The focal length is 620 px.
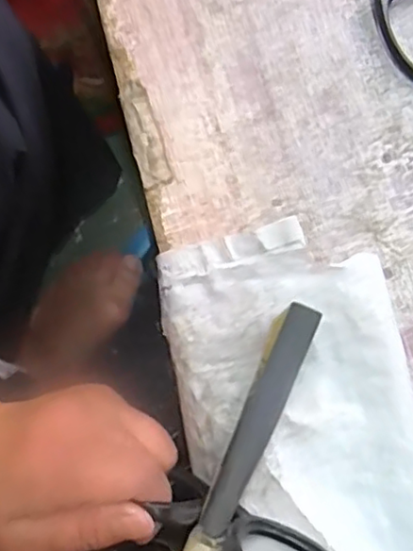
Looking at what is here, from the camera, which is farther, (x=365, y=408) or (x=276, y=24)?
(x=276, y=24)

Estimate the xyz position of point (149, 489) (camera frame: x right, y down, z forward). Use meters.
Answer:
(-0.023, 0.086, 0.258)

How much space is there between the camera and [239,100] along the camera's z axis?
315 mm

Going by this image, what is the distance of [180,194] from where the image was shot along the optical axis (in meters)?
0.308

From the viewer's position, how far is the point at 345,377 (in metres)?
0.282

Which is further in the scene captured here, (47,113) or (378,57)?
(47,113)

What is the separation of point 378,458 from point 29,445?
0.149 m

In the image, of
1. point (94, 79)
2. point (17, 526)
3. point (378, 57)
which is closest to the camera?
point (17, 526)

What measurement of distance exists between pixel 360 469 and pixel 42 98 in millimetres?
287

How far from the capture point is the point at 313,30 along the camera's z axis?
0.319 metres

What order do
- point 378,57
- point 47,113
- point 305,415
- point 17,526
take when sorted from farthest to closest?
point 47,113, point 378,57, point 305,415, point 17,526

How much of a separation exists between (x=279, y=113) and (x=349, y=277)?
0.095 m

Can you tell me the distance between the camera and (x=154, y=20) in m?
0.323

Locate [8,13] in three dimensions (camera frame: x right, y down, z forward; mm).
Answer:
(-111, -147, 354)

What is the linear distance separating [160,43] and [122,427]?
191 mm

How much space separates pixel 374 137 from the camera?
0.309m

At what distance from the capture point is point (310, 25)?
1.047 feet

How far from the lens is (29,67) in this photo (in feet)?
1.244

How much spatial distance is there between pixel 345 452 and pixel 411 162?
0.145m

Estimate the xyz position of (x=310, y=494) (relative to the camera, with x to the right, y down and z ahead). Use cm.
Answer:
(4.7, 9.7, 28.0)

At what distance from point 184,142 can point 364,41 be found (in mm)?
110

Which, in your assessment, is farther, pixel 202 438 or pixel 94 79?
pixel 94 79

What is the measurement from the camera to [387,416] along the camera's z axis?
0.275 meters
